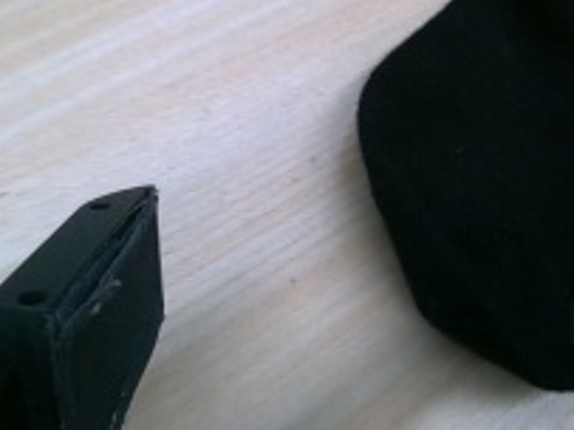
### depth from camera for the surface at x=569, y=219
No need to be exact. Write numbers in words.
thirteen centimetres

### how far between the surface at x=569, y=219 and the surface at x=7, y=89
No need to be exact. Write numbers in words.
twelve centimetres

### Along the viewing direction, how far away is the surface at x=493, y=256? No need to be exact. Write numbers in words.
twelve centimetres

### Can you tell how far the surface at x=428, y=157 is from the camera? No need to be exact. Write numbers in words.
thirteen centimetres

